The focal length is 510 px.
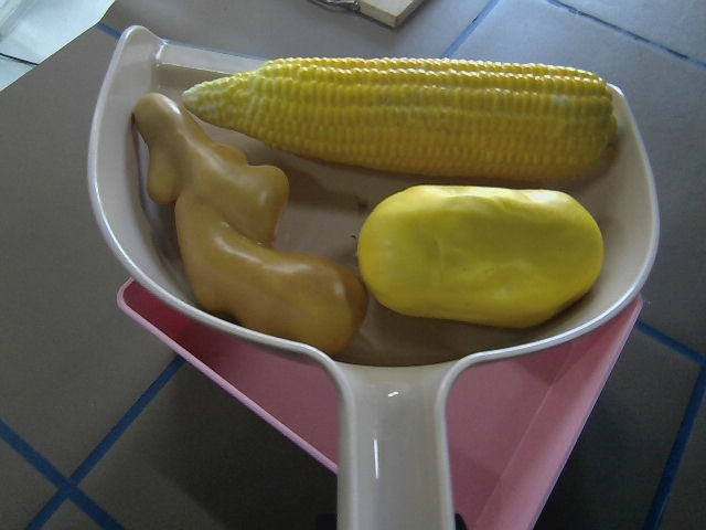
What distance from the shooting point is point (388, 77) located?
0.690ft

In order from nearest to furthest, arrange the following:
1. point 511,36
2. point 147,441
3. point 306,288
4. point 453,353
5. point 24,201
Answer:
point 306,288, point 453,353, point 147,441, point 24,201, point 511,36

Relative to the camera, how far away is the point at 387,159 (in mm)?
219

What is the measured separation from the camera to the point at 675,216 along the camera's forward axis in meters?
0.540

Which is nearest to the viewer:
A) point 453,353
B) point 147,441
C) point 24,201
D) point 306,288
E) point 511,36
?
point 306,288

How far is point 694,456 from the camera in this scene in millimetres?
429

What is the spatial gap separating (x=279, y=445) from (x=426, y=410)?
0.320m

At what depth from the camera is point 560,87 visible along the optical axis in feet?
0.686

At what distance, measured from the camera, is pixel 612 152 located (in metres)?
0.223

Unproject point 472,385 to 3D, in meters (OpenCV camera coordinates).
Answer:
(0.103, 0.102, 0.446)

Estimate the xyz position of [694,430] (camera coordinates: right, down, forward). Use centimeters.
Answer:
(29.3, 13.9, 43.9)

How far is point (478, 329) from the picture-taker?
0.202 meters

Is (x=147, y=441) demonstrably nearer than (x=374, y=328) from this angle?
No

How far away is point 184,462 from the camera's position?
0.418 metres

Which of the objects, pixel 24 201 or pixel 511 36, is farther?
pixel 511 36

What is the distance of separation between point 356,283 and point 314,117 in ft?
0.240

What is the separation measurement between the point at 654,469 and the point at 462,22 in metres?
0.561

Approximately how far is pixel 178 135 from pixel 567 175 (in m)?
0.164

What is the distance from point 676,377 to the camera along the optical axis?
1.511ft

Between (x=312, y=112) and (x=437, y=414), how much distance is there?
0.134m

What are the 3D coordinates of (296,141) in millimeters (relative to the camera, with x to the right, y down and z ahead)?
(-24, -53, 217)

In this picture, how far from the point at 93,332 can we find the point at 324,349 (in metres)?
0.365

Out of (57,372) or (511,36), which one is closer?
(57,372)
